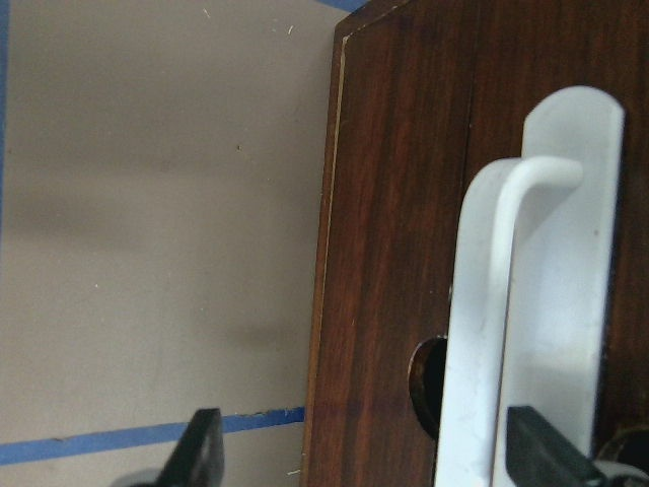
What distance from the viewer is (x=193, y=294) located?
24.8cm

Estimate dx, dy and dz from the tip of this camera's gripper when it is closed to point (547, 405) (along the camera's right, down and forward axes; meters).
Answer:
(0.049, -0.014, -0.030)

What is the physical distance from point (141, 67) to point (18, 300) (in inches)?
4.83

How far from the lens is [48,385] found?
8.65 inches

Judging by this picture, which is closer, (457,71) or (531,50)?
(531,50)

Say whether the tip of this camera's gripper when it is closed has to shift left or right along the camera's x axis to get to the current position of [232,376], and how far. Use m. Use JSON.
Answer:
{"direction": "left", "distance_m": 0.065}

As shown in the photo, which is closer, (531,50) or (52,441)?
(531,50)

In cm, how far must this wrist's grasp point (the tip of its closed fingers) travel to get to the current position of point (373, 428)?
6.5

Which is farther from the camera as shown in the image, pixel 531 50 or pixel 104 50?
pixel 104 50

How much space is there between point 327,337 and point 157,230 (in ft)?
0.348

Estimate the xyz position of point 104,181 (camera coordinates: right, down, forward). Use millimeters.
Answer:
(-107, -28, 223)

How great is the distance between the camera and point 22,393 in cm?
21.5

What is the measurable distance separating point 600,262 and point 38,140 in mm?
225

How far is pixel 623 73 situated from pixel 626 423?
0.091 meters

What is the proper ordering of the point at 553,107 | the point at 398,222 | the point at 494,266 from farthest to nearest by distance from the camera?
the point at 398,222 → the point at 553,107 → the point at 494,266

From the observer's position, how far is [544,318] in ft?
0.435

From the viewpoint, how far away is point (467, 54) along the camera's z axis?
176mm

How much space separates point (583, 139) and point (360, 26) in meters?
0.156

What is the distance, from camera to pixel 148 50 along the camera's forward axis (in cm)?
22.7

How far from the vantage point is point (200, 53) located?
239 mm

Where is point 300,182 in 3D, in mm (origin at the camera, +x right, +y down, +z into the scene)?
(-17, -34, 271)

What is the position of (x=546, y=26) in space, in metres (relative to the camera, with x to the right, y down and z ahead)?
(0.068, -0.067, 0.146)

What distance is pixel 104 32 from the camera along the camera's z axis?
0.218m

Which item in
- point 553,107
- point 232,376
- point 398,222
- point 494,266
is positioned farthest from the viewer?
point 232,376

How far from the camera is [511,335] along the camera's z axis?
0.141 m

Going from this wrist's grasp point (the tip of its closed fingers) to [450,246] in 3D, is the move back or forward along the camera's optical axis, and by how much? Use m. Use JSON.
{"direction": "forward", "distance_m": 0.020}

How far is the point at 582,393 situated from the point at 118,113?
0.721ft
